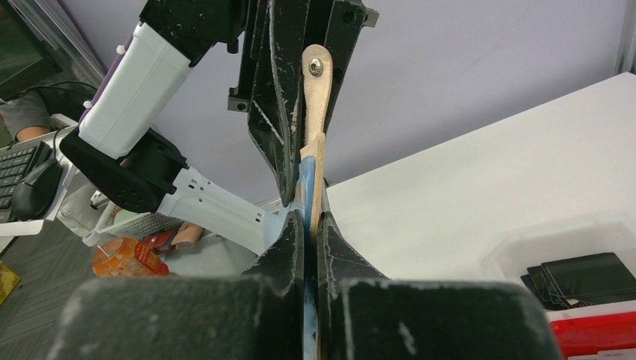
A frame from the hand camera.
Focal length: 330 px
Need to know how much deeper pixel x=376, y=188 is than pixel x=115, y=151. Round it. 36 cm farther.
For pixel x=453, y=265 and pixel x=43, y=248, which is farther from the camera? That would be pixel x=43, y=248.
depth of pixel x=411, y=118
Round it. Looks like 75 cm.
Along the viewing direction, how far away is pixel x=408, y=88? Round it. Roughly 71 cm from the viewpoint.
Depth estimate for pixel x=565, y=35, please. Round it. Roughly 66 cm.
